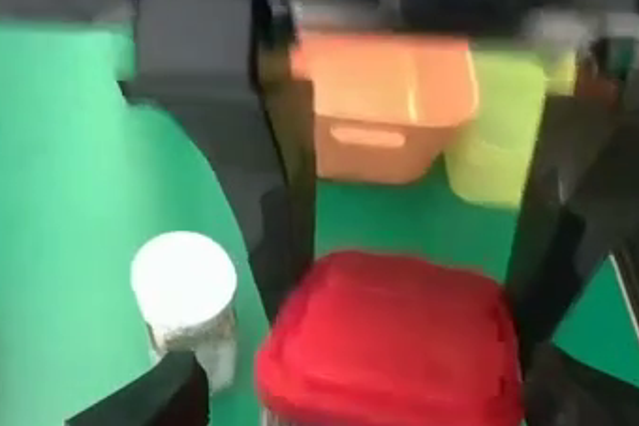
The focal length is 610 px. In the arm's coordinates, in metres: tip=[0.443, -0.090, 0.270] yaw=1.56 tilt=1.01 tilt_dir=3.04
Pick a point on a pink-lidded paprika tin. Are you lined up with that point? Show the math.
Pink-lidded paprika tin: pixel (388, 368)
Going straight down, the gripper lands at: (364, 380)
Offset right in the image ≈ 0.004 m
Offset up in the image ≈ 0.000 m
Image right, in the arm's axes = (cos(yaw), sin(yaw)) = (cos(1.56), sin(1.56)) = (0.011, 1.000)
Image up, in the arm's axes = (-sin(yaw), cos(yaw)) = (-1.000, 0.011)
Move = offset right · image right + offset up · image up = 0.004 · (0.011, 1.000) + 0.000 · (-1.000, 0.011) = (0.000, 0.004) m
New position = tip + move = (0.443, -0.090) + (0.000, 0.004) = (0.443, -0.086) m
Distance to move = √(0.000² + 0.004²) = 0.004 m
Lined up (within 0.02 m)? 0.004 < 0.02, so yes
